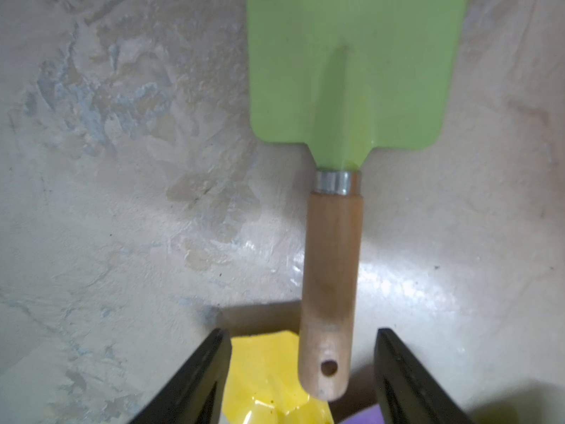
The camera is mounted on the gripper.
- gripper-frame vertical shift to the green shovel at 346,73 (inches; positive means down): -3.5
- the green shovel at 346,73 approach-axis distance ahead of gripper (inches): 1.5
- gripper lateral delta to the green shovel at 346,73 (inches; use signs: + is right): +0.6
